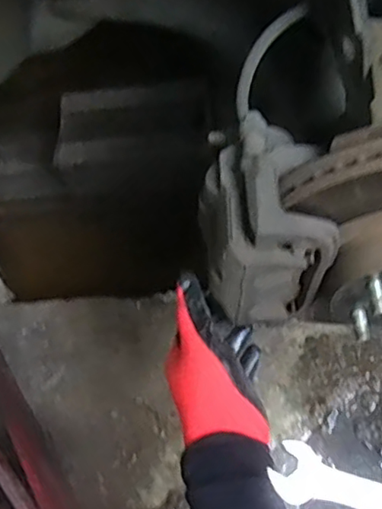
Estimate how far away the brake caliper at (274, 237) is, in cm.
45.9
